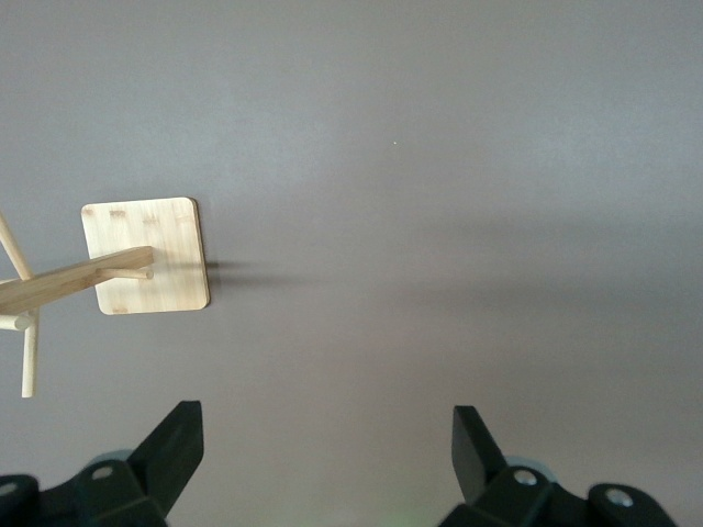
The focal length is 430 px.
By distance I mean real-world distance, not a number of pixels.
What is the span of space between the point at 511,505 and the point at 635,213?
0.609 m

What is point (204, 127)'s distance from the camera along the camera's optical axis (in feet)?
1.869

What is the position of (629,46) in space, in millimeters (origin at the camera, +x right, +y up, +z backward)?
(350, 282, -538)

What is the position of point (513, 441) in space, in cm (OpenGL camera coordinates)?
(24.2, -26.5, -64.6)

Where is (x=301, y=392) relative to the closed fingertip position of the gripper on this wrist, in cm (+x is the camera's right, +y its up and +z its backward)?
(-7.0, -12.5, -47.6)

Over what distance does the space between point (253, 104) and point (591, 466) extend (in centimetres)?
72.9

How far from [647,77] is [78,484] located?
0.694 m

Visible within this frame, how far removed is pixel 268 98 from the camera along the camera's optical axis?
56.1 cm

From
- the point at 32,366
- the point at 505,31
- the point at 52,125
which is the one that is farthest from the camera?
the point at 52,125

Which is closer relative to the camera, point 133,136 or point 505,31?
point 505,31

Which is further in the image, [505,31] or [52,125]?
[52,125]

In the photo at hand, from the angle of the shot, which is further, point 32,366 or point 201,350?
point 201,350

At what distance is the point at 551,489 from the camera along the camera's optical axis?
0.102 meters

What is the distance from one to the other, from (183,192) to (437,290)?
38.0cm

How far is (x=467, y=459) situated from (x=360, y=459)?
0.579 m

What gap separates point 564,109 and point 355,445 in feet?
1.848

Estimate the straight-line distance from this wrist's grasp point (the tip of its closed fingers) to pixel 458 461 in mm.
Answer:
51

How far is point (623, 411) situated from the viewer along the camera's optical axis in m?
0.633

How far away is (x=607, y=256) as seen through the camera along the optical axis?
0.589 meters

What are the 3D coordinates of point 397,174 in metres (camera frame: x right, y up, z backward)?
(0.057, 0.127, -0.575)

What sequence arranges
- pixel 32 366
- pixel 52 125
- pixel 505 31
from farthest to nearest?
pixel 52 125 → pixel 505 31 → pixel 32 366

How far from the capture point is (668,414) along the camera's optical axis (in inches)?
24.87

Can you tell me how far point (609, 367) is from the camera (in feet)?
2.035

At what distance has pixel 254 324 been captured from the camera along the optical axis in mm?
621

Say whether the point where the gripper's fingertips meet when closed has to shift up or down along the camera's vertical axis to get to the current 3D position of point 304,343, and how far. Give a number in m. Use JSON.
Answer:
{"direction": "down", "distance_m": 0.047}

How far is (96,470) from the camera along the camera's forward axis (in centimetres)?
10.4

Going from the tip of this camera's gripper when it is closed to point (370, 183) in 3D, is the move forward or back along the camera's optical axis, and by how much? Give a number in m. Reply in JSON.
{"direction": "forward", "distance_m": 0.414}
